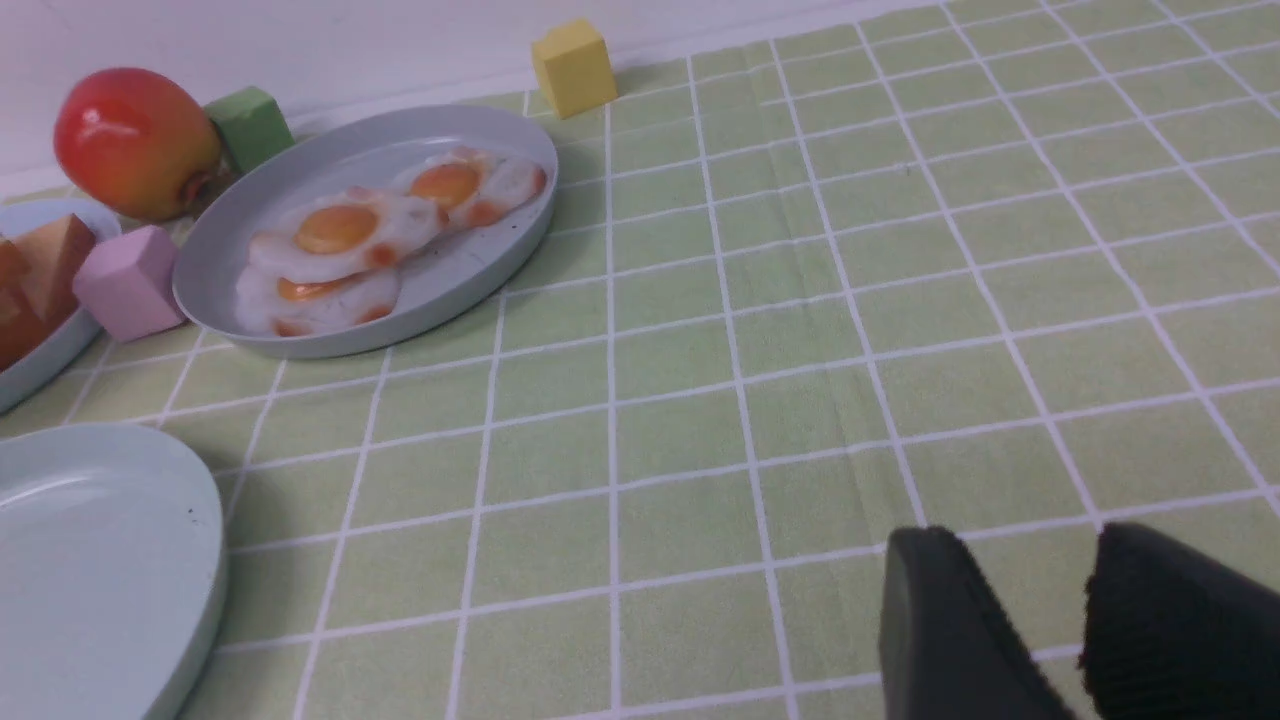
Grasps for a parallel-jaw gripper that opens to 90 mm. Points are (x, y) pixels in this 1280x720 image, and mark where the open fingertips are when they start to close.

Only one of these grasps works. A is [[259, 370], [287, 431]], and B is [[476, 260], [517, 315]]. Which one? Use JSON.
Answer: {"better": "B", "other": "finger_hits_object"}

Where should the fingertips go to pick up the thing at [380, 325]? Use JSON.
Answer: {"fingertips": [[366, 318], [401, 372]]}

